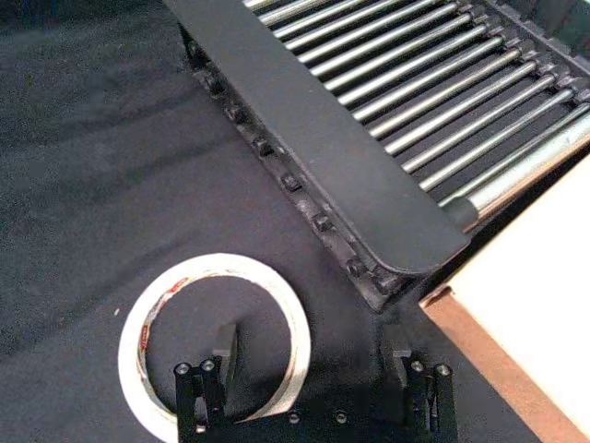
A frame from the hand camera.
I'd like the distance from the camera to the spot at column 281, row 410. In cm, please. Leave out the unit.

16.4

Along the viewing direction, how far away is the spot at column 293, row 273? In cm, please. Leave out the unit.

20.3

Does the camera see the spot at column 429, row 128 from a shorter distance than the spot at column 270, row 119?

no

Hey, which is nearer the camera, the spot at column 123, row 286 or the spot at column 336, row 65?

spot at column 123, row 286

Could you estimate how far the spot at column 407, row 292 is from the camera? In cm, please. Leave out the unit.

18.8

